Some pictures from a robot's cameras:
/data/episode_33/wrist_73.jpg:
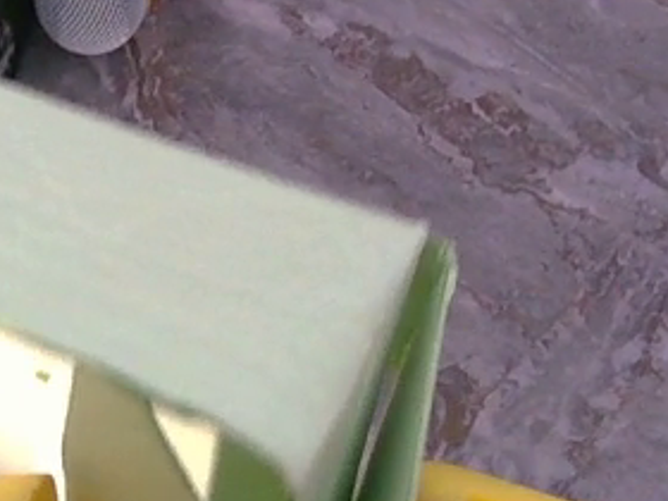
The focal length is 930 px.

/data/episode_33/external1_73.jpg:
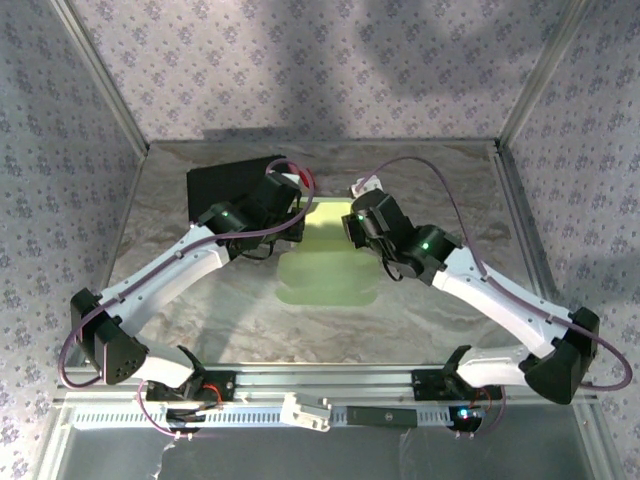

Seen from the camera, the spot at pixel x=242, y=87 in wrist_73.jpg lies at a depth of forty-one centimetres.
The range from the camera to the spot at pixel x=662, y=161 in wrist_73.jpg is forty-three centimetres.
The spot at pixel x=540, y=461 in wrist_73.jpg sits thirty-seven centimetres from the camera.
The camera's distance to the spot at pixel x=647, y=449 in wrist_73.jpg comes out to thirty-eight centimetres.
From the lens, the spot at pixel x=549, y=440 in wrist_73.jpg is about thirty-seven centimetres away.
